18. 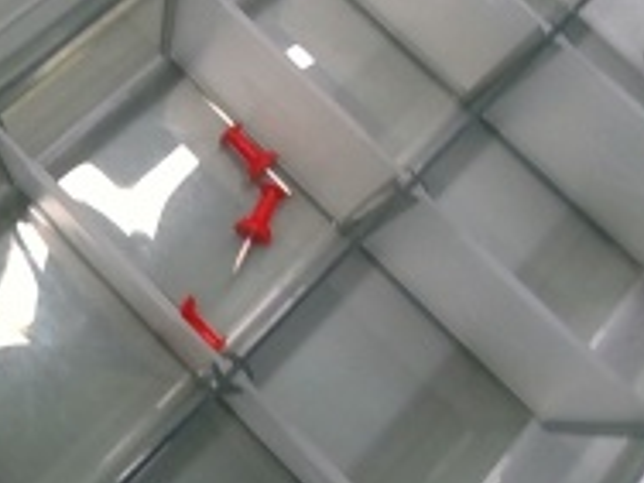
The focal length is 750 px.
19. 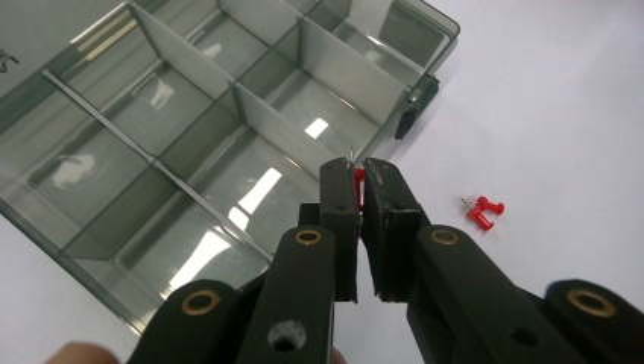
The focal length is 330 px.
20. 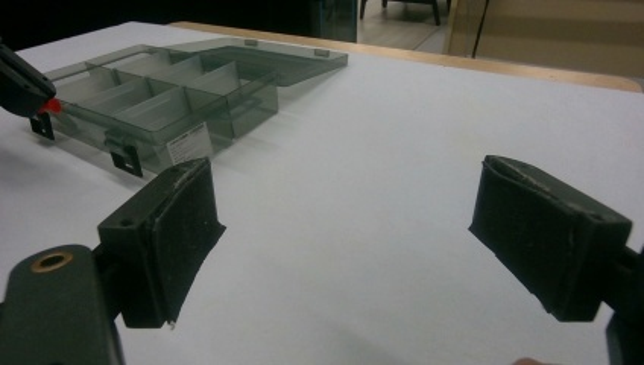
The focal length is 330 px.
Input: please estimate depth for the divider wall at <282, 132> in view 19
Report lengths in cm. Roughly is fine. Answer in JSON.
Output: {"result_cm": 16}
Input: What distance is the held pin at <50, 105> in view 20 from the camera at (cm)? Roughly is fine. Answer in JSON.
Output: {"result_cm": 23}
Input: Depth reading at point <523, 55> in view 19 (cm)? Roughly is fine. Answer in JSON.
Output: {"result_cm": 22}
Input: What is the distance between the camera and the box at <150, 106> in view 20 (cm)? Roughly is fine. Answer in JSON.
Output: {"result_cm": 25}
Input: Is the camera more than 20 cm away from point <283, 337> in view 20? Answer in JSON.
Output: {"result": false}
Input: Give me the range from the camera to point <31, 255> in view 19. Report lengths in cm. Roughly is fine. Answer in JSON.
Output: {"result_cm": 16}
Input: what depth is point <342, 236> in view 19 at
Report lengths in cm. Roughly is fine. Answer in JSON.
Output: {"result_cm": 7}
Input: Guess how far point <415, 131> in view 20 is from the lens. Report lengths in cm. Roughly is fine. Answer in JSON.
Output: {"result_cm": 28}
